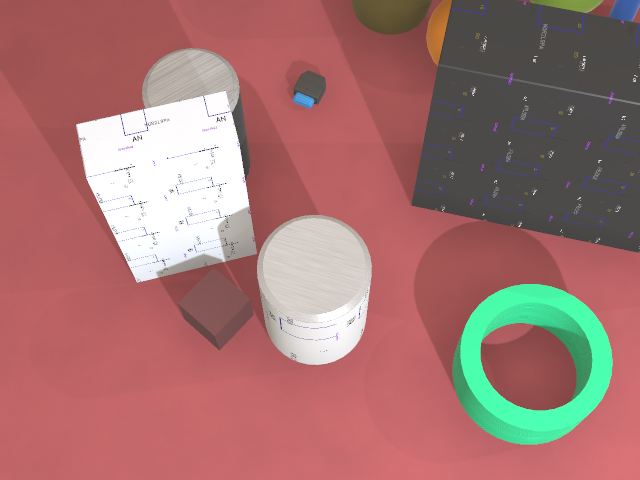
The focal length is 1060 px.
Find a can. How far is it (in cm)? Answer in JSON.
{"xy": [314, 288], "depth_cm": 67.3}
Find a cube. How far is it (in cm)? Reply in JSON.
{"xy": [216, 308], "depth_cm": 74.6}
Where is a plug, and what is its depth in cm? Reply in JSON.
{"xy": [309, 89], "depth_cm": 84.0}
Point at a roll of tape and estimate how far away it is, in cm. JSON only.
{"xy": [555, 320], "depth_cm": 75.3}
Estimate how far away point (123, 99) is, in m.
0.850
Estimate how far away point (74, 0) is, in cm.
88.5
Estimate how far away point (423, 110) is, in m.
0.845
